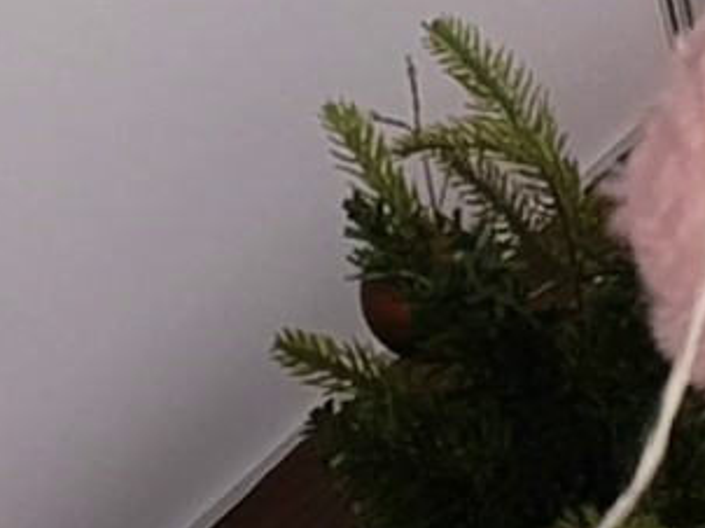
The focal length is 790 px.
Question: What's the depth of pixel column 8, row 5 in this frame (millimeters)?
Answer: 506 mm

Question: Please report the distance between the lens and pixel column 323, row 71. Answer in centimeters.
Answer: 65.8 cm

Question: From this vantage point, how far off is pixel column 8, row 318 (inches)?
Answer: 22.3 in

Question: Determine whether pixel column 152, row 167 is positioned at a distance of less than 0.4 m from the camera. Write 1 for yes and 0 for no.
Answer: 0

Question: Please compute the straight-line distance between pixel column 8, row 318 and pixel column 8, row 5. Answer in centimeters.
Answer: 23.1 cm

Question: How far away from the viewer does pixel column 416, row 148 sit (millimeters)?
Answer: 223 mm

